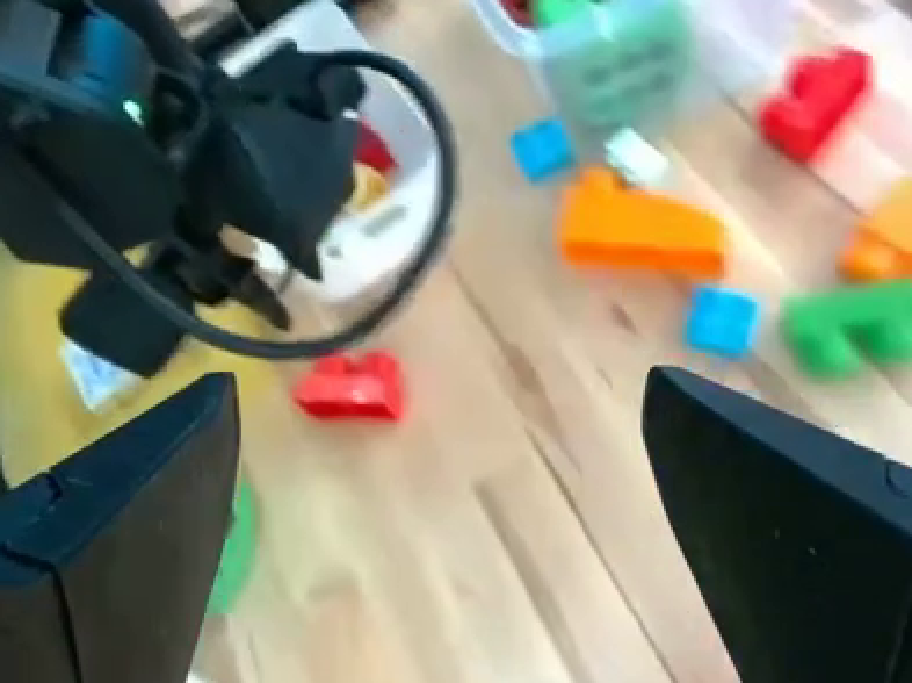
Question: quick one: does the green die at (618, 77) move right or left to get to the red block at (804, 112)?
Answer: right

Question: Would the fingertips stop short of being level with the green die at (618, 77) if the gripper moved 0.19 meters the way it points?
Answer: yes

